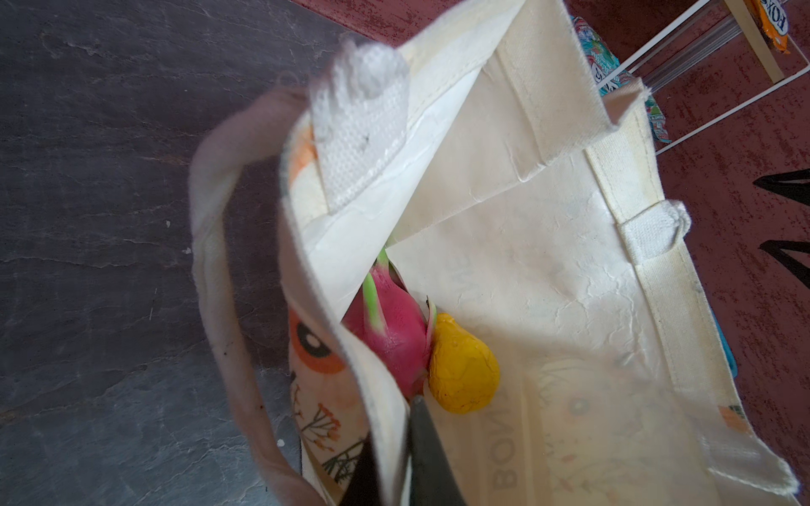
If you pan a magnifier downward starting at the photo's top edge, which of the yellow fruit @ x=462, y=372 or the white loop handles does it pass over first?
the white loop handles
If the true camera distance of the pink dragon fruit @ x=390, y=337 were mistakenly recorded as the distance of the white loop handles, would the recorded value for the white loop handles be too low or too high?
too high
